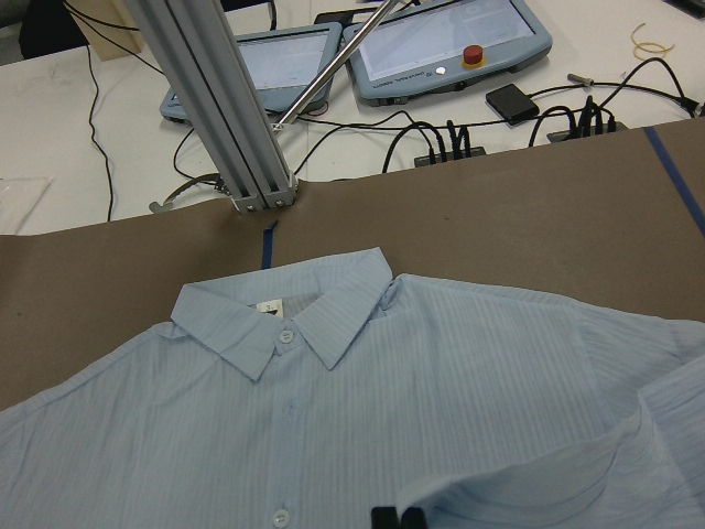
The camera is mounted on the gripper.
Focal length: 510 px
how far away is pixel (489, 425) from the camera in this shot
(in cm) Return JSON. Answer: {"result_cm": 37.6}
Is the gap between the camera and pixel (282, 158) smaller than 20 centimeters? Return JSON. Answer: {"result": false}
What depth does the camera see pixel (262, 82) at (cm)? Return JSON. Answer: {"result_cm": 85.6}
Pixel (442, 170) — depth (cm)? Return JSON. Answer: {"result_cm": 54.6}
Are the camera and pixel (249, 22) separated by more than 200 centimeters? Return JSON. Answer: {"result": false}
